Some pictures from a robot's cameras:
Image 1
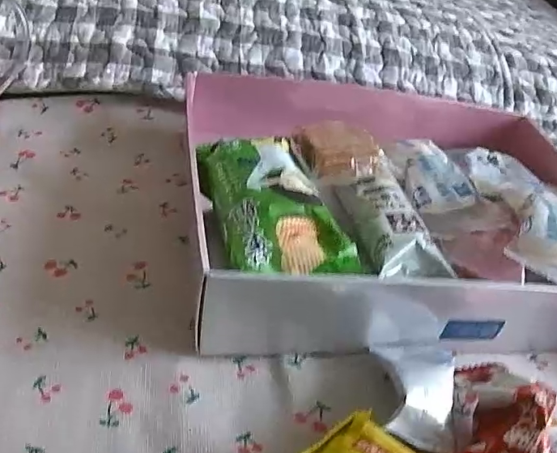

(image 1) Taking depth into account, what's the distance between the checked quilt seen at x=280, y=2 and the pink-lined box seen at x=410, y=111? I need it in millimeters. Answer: 131 millimetres
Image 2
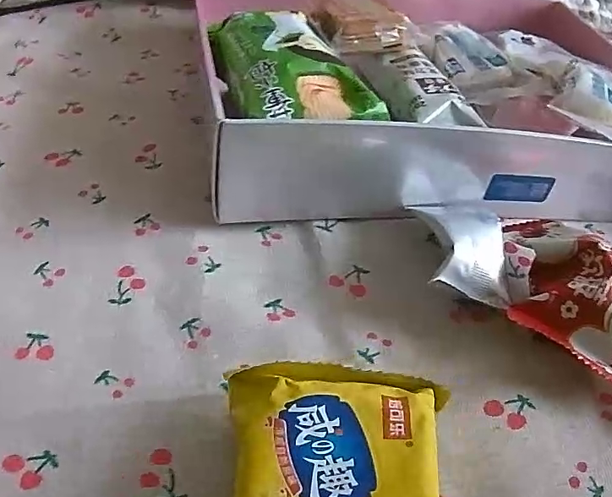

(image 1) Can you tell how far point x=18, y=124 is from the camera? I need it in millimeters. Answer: 375 millimetres
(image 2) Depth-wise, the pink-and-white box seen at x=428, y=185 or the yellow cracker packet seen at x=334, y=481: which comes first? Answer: the yellow cracker packet
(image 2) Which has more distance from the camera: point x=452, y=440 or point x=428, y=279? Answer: point x=428, y=279
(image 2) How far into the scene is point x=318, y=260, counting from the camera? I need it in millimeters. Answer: 231 millimetres
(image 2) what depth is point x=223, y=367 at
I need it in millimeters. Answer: 191 millimetres
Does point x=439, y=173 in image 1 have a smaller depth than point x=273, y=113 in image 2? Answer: no
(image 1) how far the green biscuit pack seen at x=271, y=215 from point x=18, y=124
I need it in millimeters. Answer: 217 millimetres
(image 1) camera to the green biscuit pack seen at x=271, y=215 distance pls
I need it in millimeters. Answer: 258 millimetres
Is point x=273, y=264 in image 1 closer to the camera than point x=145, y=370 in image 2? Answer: no
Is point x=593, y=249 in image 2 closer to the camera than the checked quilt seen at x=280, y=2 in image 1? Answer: yes
